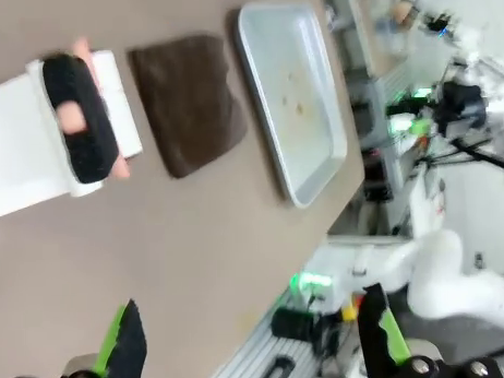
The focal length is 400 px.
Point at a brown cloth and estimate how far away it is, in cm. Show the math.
Pixel: (193, 113)
Endpoints: (172, 40), (210, 162)
Size in the image = sqrt((210 - 172)**2 + (162 - 40)**2) = 128 px
Actual size ~ 16.5 cm
Distance = focal length * actual size / size in the image = 400 * 16.5 / 128 = 51.6 cm
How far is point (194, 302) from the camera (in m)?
0.49
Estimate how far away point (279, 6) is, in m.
0.68
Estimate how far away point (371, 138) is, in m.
1.85
